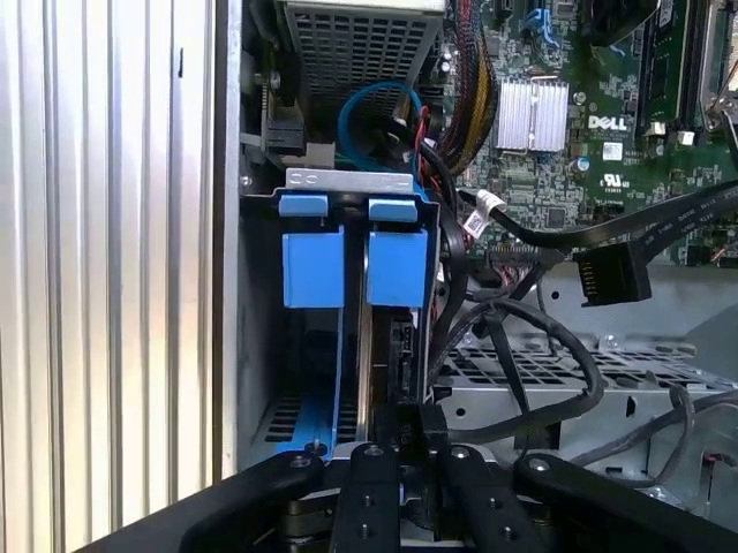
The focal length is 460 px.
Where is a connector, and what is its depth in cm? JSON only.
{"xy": [614, 273], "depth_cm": 10.5}
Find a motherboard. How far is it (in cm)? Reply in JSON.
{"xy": [620, 161], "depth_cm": 29.8}
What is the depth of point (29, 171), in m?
0.294
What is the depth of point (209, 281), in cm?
31.1
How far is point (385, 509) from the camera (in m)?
0.085
